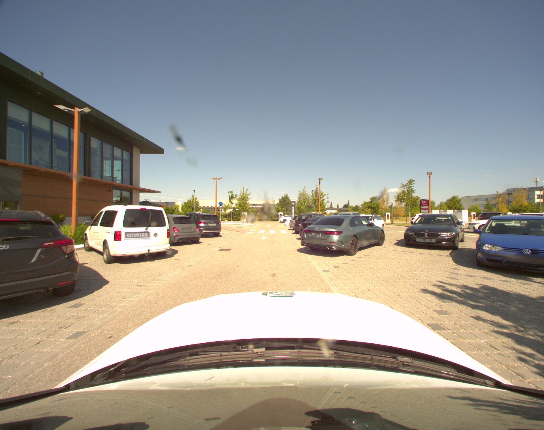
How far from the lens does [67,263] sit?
11.3ft

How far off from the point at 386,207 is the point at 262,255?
56271 mm

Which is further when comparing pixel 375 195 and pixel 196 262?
pixel 375 195

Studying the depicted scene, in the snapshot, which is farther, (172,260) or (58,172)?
(58,172)

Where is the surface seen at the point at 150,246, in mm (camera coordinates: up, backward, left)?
(-1045, -6575, 4042)

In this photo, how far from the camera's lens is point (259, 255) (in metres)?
7.66

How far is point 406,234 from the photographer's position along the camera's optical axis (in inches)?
362

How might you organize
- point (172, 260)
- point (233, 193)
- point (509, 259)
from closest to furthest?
point (509, 259), point (172, 260), point (233, 193)

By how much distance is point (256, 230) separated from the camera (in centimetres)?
2004

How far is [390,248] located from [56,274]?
395 inches

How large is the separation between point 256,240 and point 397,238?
331 inches

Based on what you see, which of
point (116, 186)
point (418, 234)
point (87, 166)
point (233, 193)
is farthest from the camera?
point (233, 193)

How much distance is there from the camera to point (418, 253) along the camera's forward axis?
7603 mm

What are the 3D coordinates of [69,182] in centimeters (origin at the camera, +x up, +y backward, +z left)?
(235, -1542, 1564)

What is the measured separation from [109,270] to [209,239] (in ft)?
23.3

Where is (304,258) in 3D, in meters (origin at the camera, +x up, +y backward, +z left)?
(-1.53, -7.03, -0.99)

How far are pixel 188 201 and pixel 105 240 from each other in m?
41.8

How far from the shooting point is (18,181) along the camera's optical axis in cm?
1148

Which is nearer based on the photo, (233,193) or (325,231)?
(325,231)

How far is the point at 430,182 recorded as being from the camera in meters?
22.7

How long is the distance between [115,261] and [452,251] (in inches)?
475

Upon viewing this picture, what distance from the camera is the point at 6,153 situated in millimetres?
11829

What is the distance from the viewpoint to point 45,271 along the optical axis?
10.3 ft
